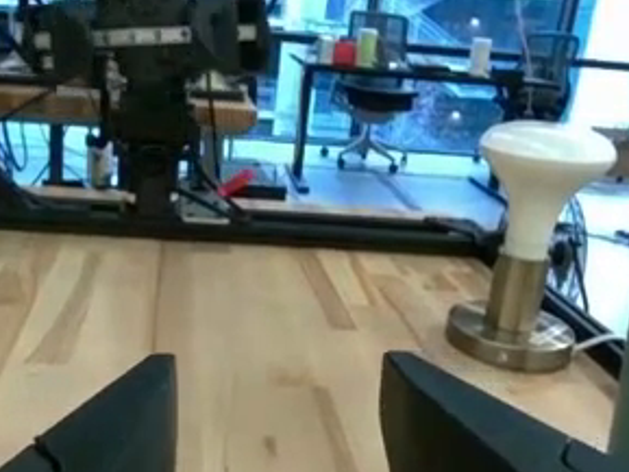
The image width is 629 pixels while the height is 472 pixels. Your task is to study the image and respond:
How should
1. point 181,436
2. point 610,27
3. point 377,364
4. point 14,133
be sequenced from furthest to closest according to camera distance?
point 610,27, point 14,133, point 377,364, point 181,436

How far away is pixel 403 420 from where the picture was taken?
99 millimetres

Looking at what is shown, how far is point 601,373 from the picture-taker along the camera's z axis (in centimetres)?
56.8

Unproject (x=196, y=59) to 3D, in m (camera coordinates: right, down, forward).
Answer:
(-0.090, -0.133, 0.539)

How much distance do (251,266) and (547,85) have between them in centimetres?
422.3

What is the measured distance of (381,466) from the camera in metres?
0.41

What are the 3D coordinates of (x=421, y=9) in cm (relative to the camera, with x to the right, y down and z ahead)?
(61.8, -134.8, 443.0)

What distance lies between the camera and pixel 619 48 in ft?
14.91

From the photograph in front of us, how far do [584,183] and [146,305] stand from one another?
344mm

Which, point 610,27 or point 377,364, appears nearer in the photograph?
point 377,364

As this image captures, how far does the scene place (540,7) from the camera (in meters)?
4.48

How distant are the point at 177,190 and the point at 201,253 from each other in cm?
8.0

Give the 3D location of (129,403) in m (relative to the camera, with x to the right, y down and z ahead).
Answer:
(-0.022, 0.020, 0.083)

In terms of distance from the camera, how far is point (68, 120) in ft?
5.54

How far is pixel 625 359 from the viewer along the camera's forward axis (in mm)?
381

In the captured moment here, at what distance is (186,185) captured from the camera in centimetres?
79.3

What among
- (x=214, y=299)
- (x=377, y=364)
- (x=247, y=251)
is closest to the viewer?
(x=377, y=364)

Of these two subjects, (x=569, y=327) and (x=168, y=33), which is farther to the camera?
(x=569, y=327)

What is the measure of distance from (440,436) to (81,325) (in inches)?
19.08

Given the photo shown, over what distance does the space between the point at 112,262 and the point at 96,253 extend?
26mm

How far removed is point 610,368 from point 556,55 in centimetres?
431.9

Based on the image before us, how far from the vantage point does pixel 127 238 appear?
73.8 cm

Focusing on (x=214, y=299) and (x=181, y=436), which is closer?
(x=181, y=436)
